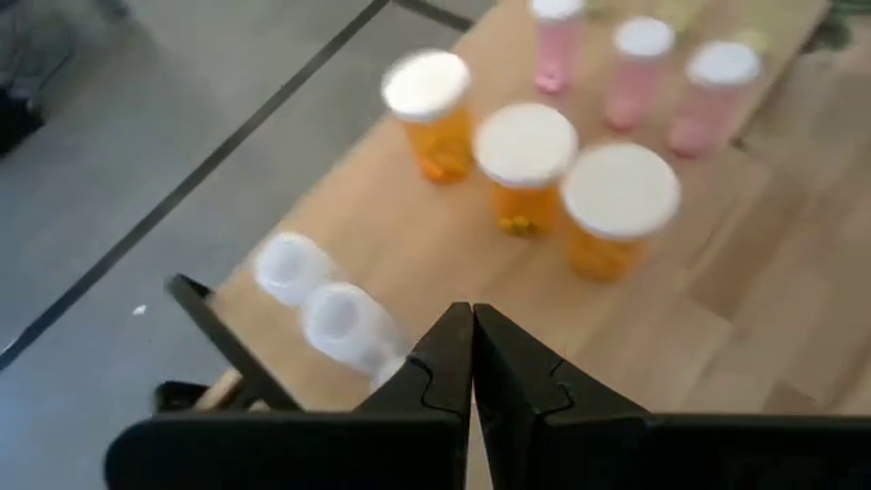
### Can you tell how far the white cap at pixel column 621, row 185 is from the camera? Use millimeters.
about 184 millimeters

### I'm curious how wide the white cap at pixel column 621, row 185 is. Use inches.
about 1.8 inches

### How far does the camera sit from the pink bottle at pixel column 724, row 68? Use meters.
about 0.206 meters

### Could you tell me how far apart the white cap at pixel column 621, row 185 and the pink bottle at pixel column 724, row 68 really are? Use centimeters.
about 8.6 centimeters

